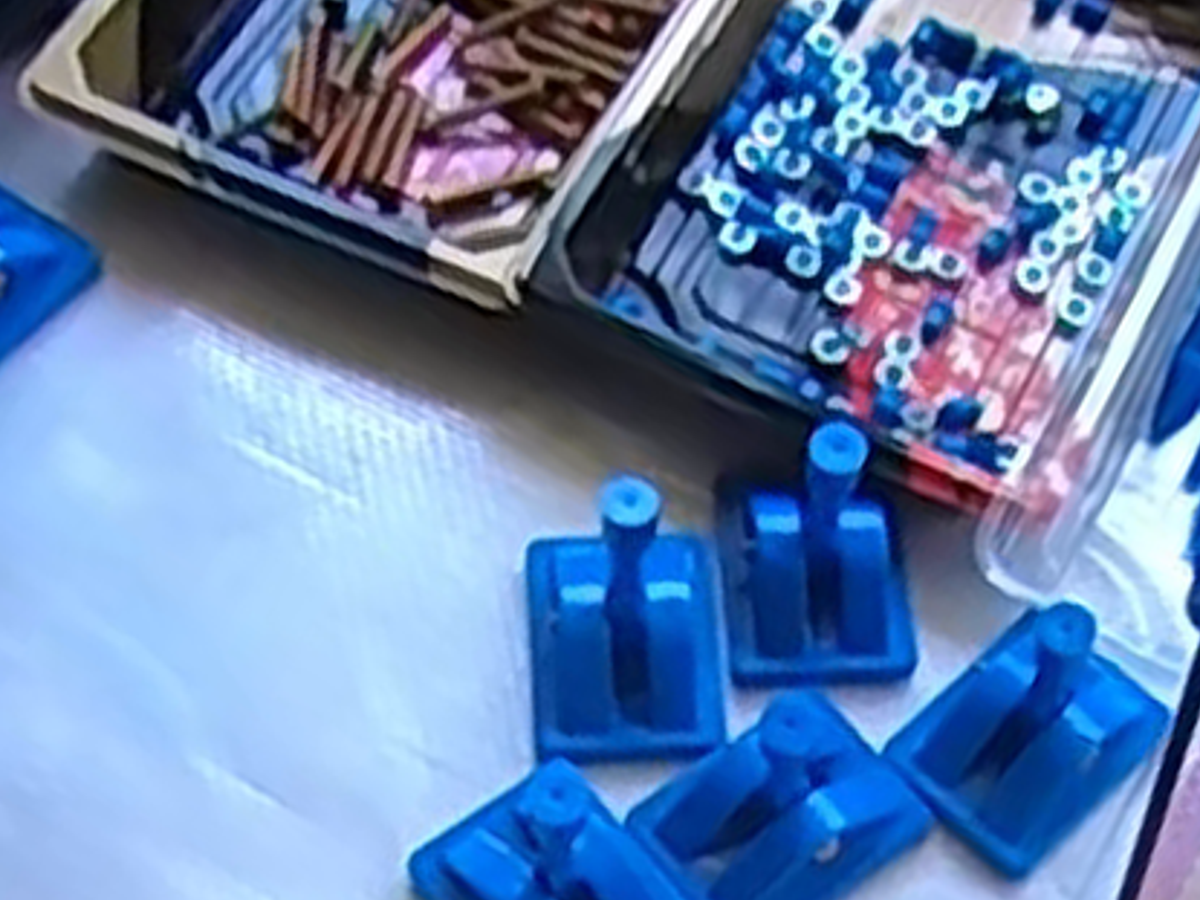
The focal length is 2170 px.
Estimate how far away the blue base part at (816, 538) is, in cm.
38.2
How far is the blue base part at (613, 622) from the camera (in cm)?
37.5
